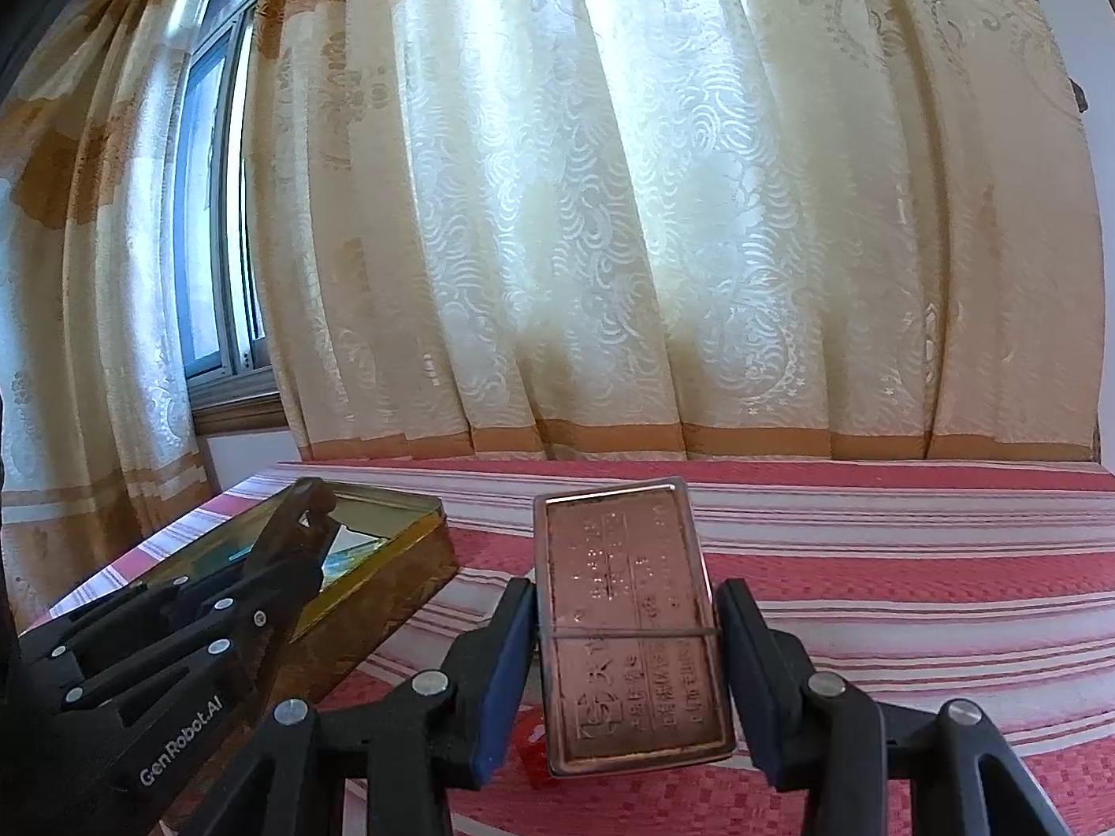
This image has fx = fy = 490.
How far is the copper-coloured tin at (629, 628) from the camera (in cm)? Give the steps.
True size ≈ 4.0 cm
Edge pixels: (540, 640), (714, 618)
Size in the image = √((714 - 540)² + (640 - 618)²) = 175 px
Distance from the camera = focal length · true size / size in the image = 490 · 4.0 / 175 = 11.2 cm
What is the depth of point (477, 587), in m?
0.311
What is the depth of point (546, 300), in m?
0.487
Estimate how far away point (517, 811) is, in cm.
15.3
